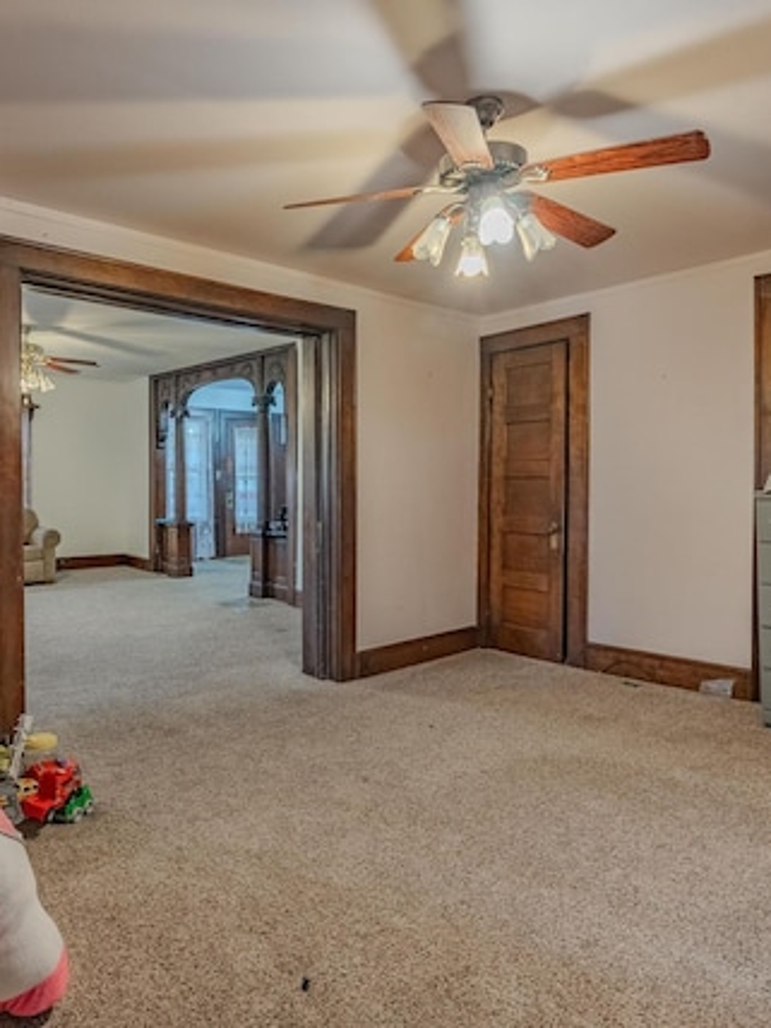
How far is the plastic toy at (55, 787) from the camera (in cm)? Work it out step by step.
Edges: (50, 758), (50, 822)
True size ≈ 21.5 cm
Size in the image = 822 − 758 = 64 px
Focal length ≈ 720 px
Distance from the camera = focal length × true size / size in the image = 720 × 21.5 / 64 = 241.9 cm
